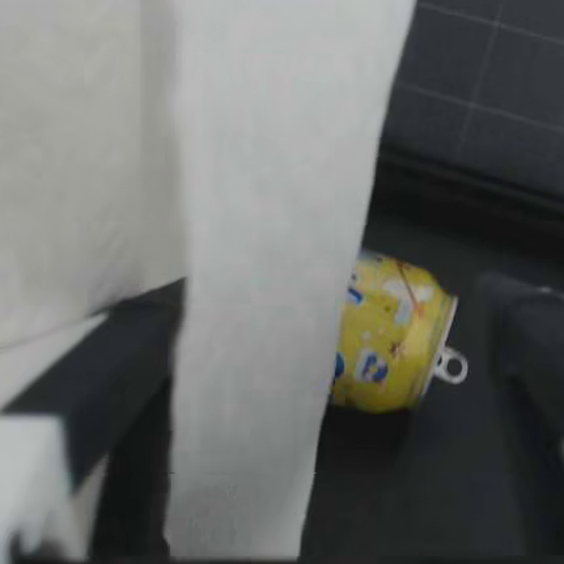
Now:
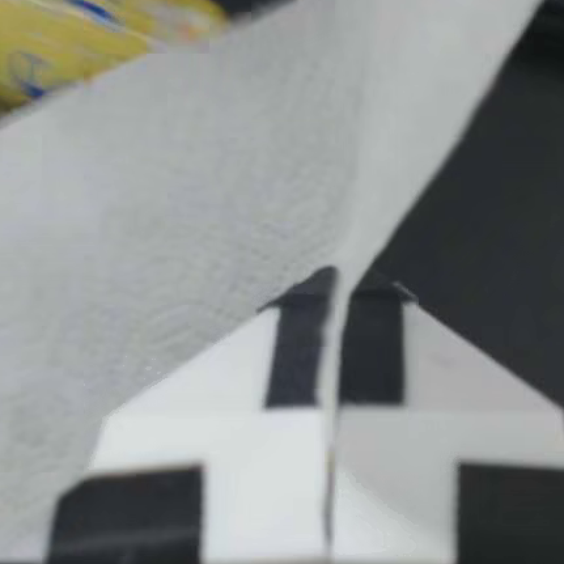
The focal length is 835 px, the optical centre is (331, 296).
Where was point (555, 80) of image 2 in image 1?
out of view
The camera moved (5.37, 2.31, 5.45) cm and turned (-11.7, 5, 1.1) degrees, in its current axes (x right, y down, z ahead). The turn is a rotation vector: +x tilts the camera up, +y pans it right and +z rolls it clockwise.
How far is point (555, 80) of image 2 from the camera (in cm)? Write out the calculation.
Match in image 1: out of view, so can't triangulate
Depth by eye: about 41.2 cm
